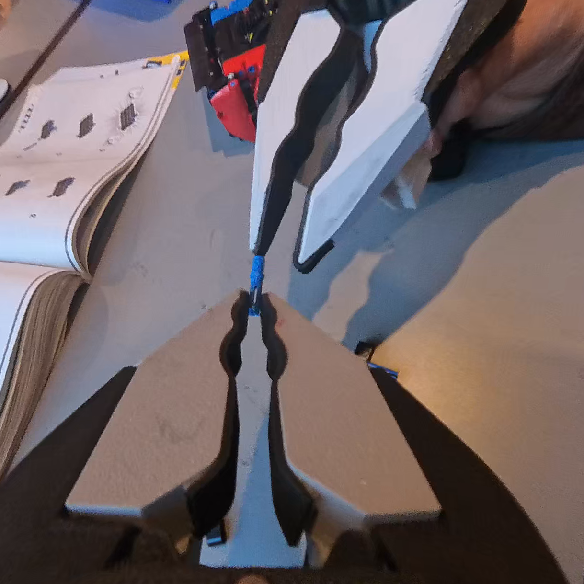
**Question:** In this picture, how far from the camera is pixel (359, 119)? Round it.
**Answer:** 14 cm.

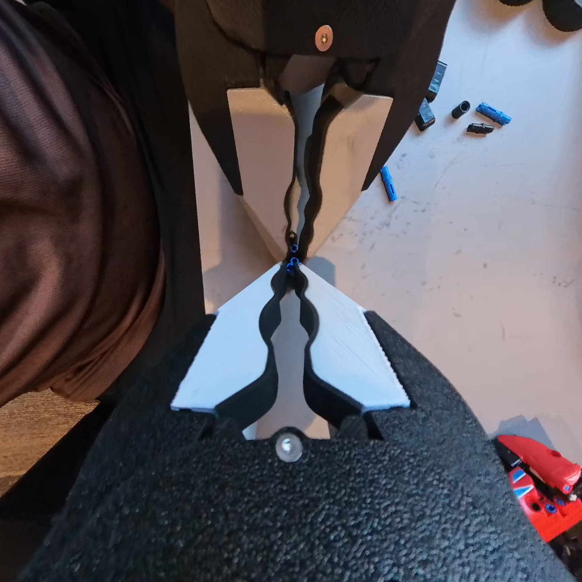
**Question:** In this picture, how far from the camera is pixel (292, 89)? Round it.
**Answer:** 11 cm.

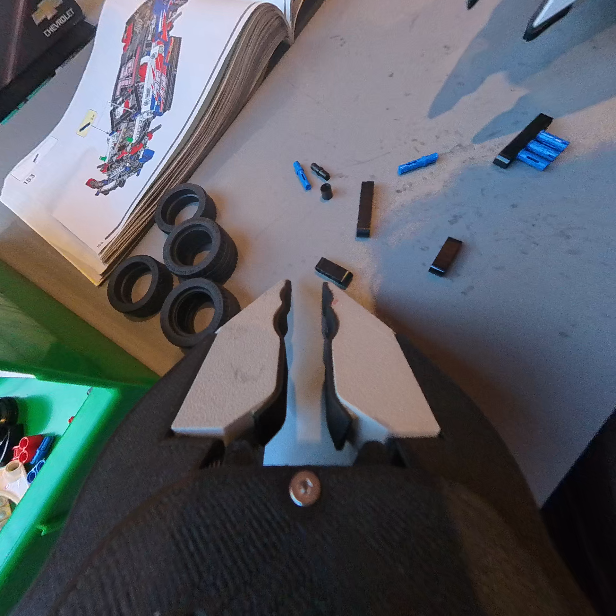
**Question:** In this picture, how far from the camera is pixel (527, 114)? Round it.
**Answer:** 16 cm.

